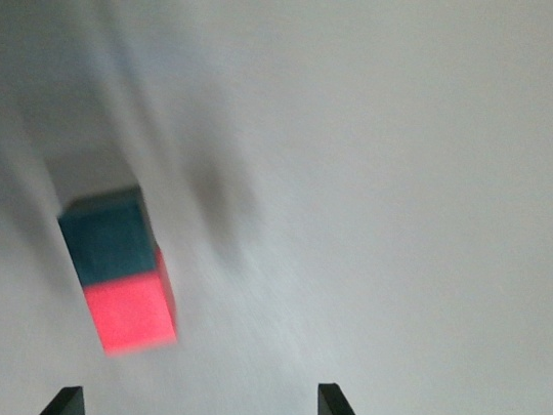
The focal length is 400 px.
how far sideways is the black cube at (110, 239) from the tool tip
From here, 3.9 cm left.
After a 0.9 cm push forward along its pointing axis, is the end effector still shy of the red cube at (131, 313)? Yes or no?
Yes.
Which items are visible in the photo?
A dark teal cube, a pinkish-red cube, and two dark gripper fingertips
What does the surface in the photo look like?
A plain, light grey surface with soft shadows
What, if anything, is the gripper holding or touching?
Nothing
